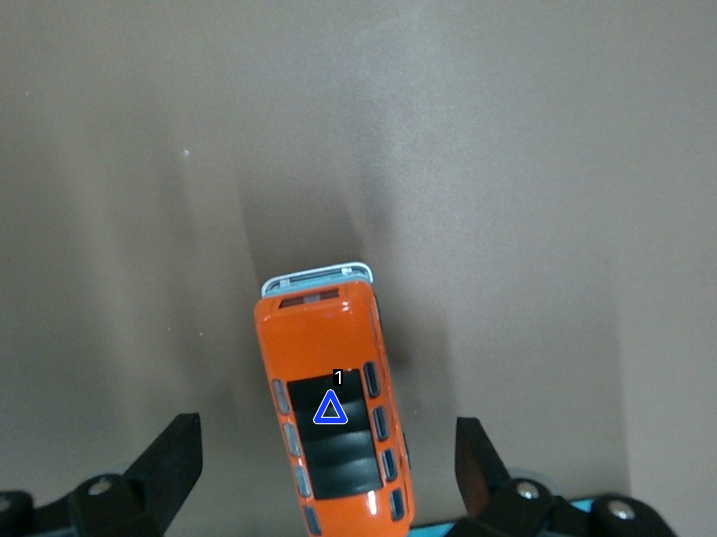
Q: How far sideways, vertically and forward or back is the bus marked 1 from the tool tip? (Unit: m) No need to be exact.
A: 0.00 to the left, then 0.01 up, then 0.00 back
